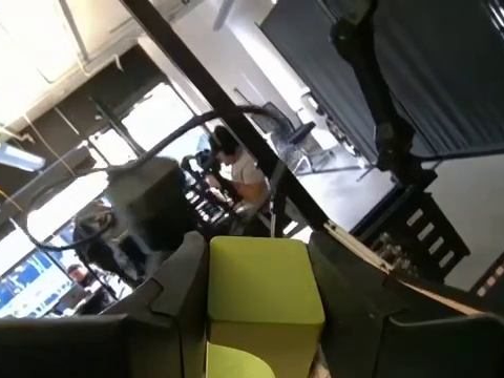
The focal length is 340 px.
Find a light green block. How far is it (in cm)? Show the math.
Pixel: (266, 308)
Edge pixels: (208, 305), (322, 309)
Size in the image = sqrt((322 - 208)^2 + (309 - 305)^2) = 114 px
True size ≈ 2.9 cm
Distance from the camera = focal length * true size / size in the image = 340 * 2.9 / 114 = 8.6 cm
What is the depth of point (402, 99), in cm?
237.1
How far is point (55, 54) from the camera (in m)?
3.66
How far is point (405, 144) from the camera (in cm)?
73.4
